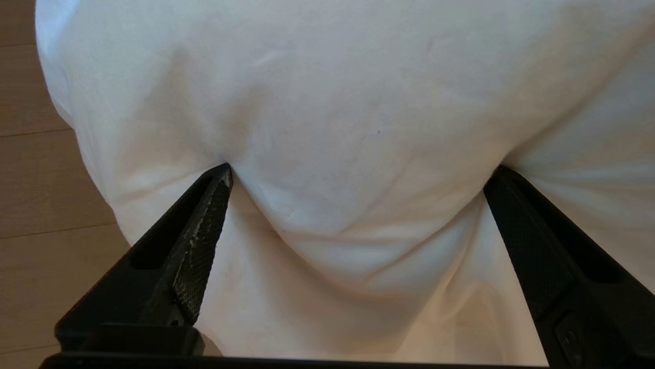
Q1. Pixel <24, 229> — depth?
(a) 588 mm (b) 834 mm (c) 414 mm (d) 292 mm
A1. (a) 588 mm

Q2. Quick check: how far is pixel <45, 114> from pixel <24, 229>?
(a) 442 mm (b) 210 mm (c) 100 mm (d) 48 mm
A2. (b) 210 mm

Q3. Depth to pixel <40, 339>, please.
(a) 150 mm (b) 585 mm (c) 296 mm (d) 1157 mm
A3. (b) 585 mm

